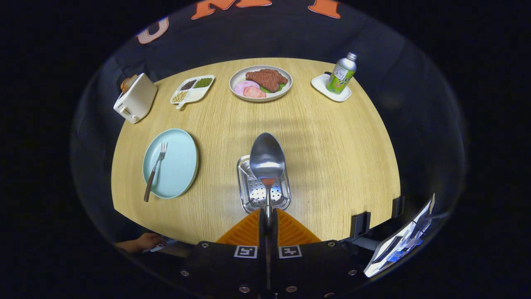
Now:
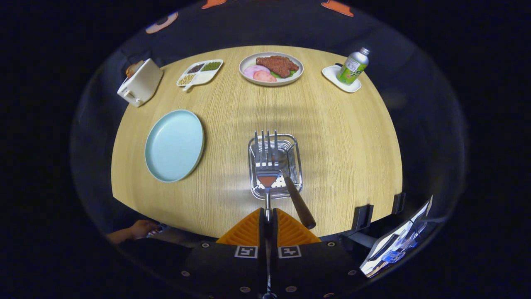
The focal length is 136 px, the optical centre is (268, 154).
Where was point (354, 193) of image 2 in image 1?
[349, 202]
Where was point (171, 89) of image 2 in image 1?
[165, 106]
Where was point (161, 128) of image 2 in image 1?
[157, 147]
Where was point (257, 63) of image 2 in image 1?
[247, 78]
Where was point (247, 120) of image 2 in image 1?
[238, 137]
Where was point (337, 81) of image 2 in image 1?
[326, 91]
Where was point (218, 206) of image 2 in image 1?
[215, 221]
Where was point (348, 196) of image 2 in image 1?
[343, 205]
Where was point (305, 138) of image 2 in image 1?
[296, 152]
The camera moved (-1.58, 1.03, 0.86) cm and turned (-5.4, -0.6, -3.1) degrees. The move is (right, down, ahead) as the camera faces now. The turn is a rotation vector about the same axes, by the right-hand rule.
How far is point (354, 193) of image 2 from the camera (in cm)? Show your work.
Match in image 1: (349, 202)
Lens distortion: too large to triangulate
Depth by eye ≈ 28.1 cm
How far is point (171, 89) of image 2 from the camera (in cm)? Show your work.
Match in image 1: (165, 106)
Lens distortion: too large to triangulate
Depth by eye ≈ 34.5 cm
